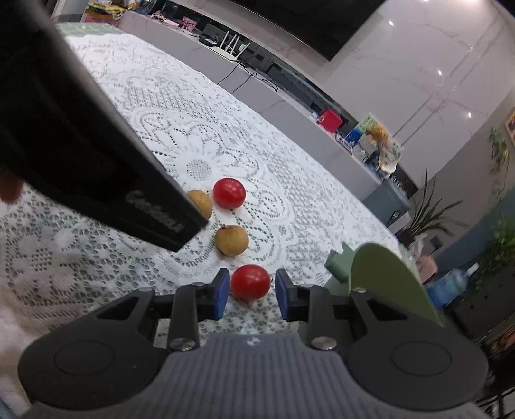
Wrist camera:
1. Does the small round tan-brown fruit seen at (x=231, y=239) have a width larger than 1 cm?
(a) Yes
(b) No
a
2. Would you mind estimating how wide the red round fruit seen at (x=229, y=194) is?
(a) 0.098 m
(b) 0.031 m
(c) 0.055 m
b
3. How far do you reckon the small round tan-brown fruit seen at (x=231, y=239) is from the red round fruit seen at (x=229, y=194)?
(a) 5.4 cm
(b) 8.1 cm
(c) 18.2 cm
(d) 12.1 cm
a
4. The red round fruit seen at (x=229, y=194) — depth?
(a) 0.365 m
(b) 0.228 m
b
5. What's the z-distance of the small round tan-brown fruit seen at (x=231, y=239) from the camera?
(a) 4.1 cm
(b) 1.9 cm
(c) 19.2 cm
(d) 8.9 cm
c
